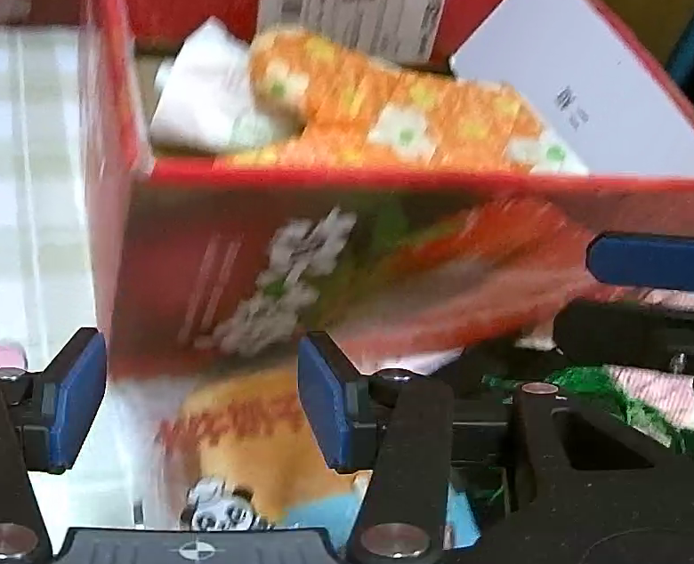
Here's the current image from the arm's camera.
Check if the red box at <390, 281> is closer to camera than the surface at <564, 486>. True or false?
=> false
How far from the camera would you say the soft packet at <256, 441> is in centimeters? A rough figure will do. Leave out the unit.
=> 23
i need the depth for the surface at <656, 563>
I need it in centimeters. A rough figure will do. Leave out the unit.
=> 6
